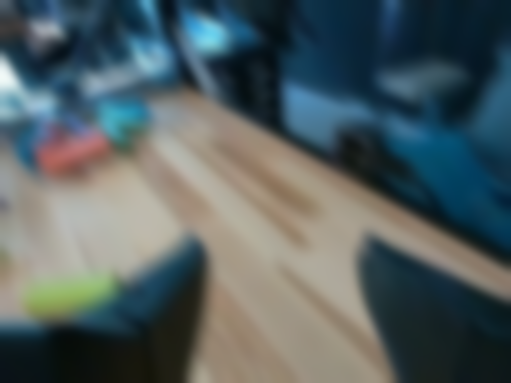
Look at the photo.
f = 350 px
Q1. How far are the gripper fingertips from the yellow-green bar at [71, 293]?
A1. That's about 23.7 centimetres.

